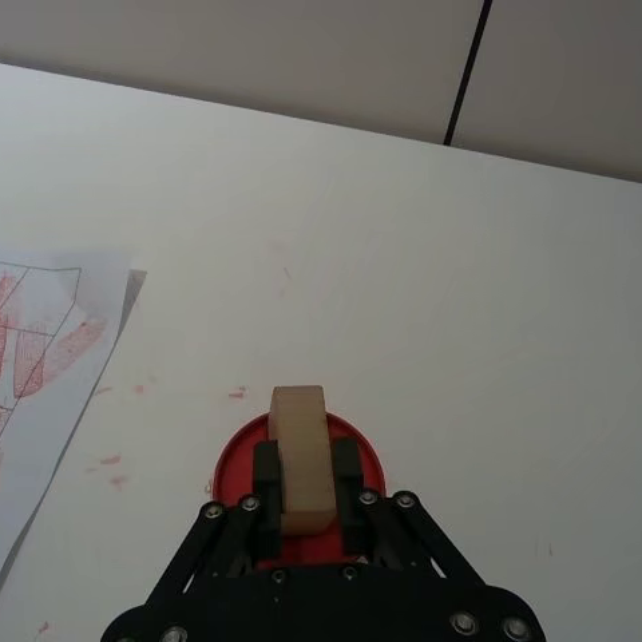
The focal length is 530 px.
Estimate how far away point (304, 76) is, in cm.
35.0
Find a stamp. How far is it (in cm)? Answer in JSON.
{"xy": [300, 416], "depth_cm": 17.3}
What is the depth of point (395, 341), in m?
0.249
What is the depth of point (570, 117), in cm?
34.6
